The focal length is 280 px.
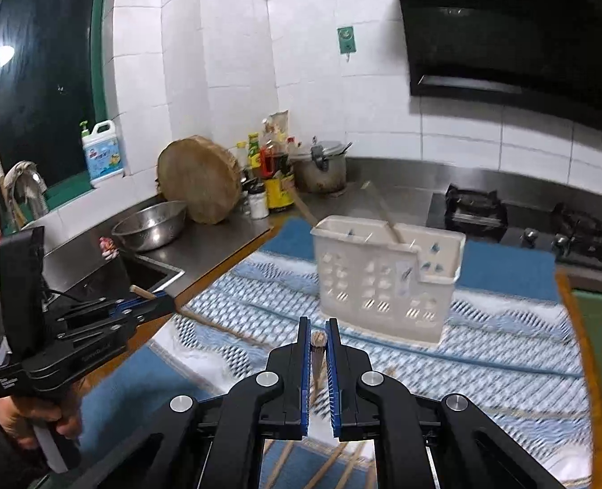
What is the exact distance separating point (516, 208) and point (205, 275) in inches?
41.74

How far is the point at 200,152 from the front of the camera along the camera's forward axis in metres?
0.790

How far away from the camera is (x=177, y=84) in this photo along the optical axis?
881 millimetres

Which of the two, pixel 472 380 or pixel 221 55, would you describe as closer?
pixel 472 380

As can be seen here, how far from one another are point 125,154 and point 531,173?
1.561m

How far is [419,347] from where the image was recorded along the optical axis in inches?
13.03

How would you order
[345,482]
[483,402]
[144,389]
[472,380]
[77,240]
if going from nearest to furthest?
[345,482] → [483,402] → [472,380] → [144,389] → [77,240]

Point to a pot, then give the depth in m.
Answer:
(322, 167), 0.883 m

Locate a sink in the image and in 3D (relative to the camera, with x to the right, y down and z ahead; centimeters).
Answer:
[154, 273], at (-38.6, 7.1, 65.1)

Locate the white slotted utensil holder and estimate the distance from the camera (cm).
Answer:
(387, 284), 32.6 cm

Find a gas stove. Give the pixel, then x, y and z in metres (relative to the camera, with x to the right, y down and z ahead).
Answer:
(476, 217), at (0.524, -0.088, 0.702)

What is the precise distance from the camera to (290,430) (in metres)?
0.059

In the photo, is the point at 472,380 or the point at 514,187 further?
the point at 514,187

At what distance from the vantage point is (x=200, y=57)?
778 mm

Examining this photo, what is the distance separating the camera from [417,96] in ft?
2.919

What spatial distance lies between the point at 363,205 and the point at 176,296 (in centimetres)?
65.0

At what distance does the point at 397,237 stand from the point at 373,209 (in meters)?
0.597

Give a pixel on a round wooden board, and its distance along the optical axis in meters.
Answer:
(199, 185), 0.855 meters

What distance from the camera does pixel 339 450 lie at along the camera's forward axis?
0.224 m

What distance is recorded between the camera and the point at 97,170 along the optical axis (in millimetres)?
776

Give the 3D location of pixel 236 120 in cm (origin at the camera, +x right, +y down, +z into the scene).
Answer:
(-25.6, -48.9, 98.6)

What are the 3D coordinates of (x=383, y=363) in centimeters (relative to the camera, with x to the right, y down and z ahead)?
(10.6, 15.4, 32.3)

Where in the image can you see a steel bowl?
[150, 223]
